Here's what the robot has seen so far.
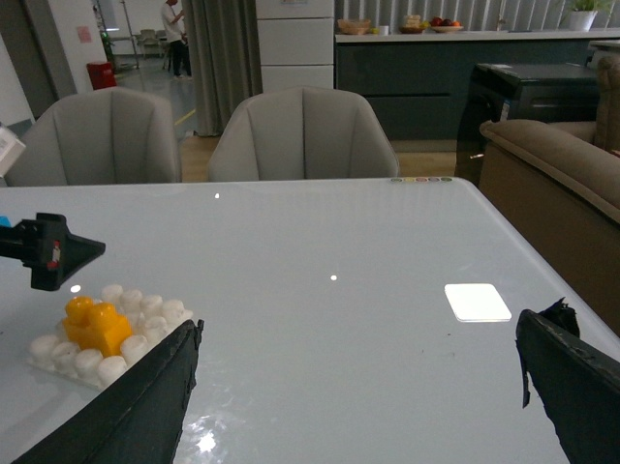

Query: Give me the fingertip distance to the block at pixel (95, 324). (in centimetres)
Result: 37.7
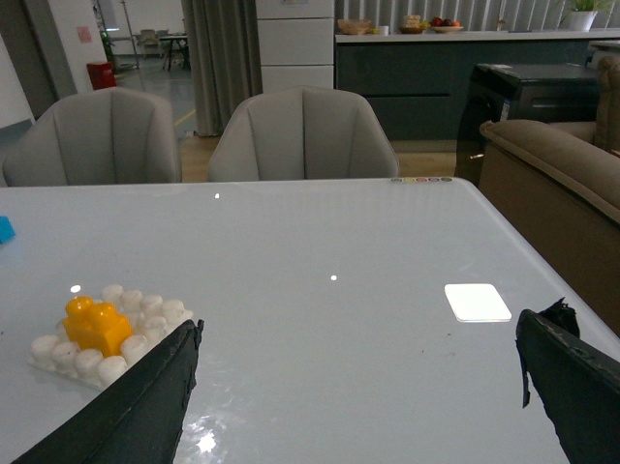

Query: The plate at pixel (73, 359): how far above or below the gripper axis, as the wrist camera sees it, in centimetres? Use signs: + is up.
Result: -24.1
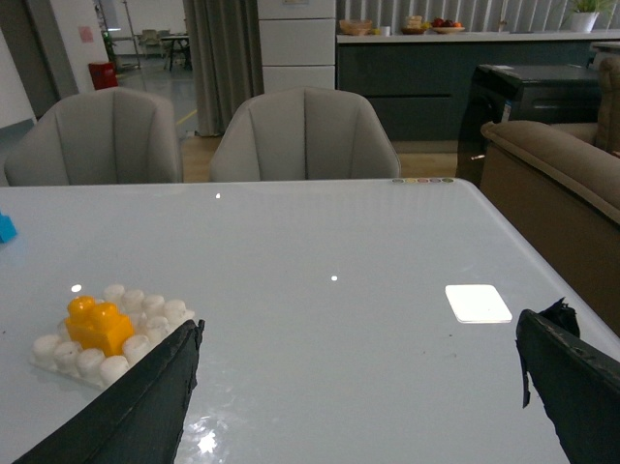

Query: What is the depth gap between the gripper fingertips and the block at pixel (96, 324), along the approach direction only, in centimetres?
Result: 22.0
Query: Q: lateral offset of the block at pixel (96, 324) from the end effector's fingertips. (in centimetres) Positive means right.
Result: -23.0
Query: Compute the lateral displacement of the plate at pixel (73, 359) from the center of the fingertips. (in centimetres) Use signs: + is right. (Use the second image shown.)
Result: -25.7
